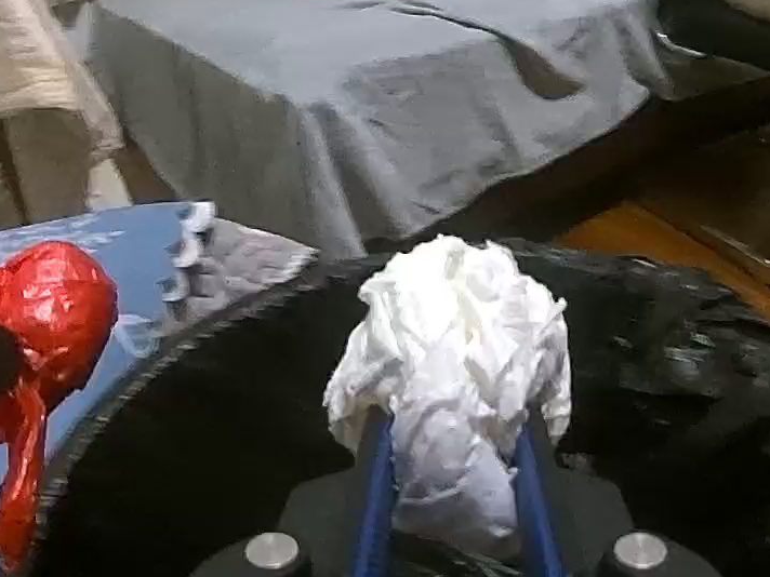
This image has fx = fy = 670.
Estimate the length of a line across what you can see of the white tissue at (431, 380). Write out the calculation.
Physical size ≈ 4.5 cm
Edge pixels: (345, 351), (566, 427)
Size in pixels = √((566 - 345)² + (427 - 351)²) = 234 px
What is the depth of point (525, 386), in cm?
11.2
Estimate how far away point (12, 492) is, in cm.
12.5
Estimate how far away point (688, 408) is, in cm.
26.6
